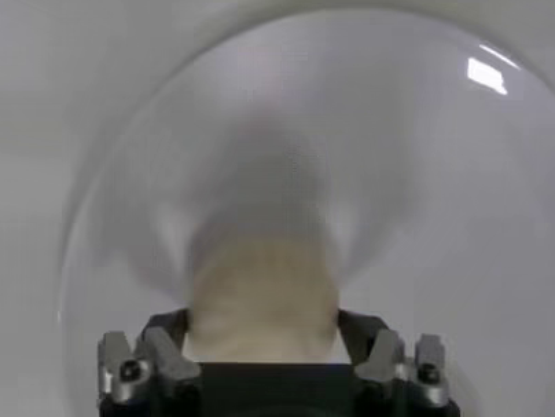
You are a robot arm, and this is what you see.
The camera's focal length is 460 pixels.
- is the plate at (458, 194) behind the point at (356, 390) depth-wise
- Yes
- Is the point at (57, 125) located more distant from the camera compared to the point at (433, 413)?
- Yes
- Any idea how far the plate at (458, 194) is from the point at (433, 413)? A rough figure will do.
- 16 centimetres
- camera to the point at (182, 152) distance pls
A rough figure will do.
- 24 centimetres
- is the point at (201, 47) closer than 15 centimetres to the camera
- No
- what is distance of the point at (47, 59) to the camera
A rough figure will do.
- 24 centimetres
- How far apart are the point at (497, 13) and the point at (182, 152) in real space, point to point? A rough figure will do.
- 21 centimetres
